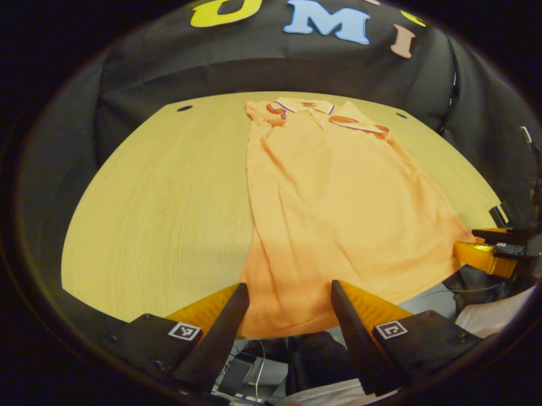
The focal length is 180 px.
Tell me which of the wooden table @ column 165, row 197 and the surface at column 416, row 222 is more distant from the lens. wooden table @ column 165, row 197
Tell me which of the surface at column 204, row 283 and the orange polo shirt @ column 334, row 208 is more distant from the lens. orange polo shirt @ column 334, row 208
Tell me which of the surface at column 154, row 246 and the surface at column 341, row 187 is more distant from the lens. surface at column 341, row 187
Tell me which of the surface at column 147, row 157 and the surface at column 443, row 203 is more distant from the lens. surface at column 147, row 157
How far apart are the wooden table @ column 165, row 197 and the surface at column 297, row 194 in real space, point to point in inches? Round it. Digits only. 8
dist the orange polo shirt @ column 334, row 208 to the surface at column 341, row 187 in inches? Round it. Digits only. 2
